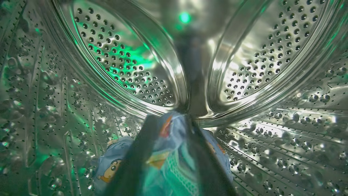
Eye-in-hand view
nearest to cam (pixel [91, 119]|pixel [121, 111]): pixel [91, 119]
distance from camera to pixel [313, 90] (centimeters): 22.9
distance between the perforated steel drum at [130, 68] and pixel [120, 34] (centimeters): 7.3
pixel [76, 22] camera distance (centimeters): 25.0
